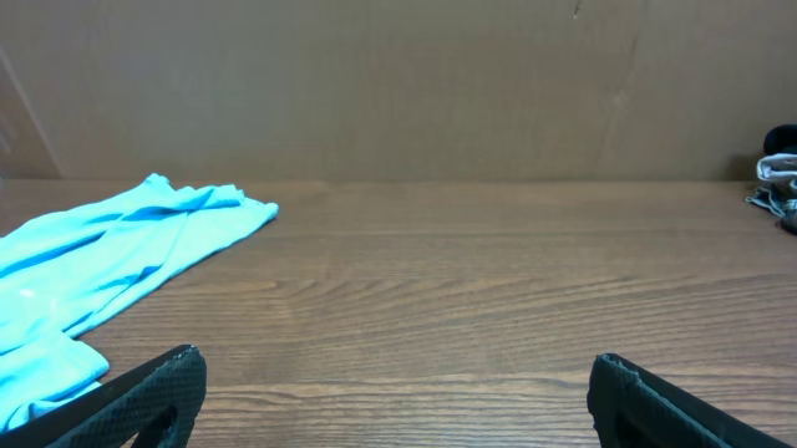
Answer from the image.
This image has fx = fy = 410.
Query: Forward gap along the tool axis between gripper tips and the blue cloth near (90, 255)?
Result: 27.6 centimetres
Query: Which way should the end effector shift to line up with the blue cloth near (90, 255), left or right?
Result: left
